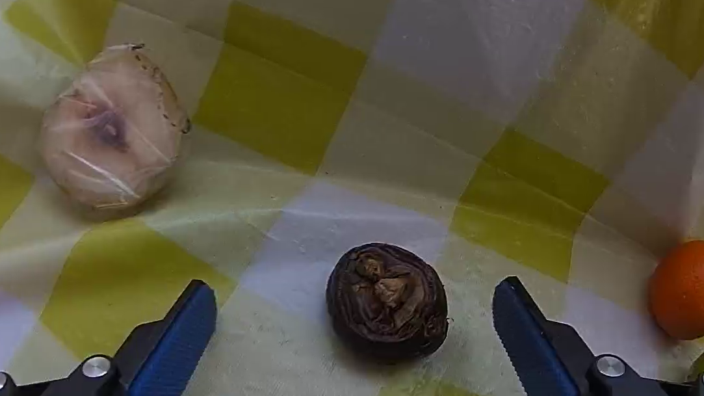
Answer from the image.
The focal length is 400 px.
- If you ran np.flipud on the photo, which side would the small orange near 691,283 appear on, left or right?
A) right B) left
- A)
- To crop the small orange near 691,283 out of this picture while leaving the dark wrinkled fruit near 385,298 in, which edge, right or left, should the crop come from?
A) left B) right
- B)
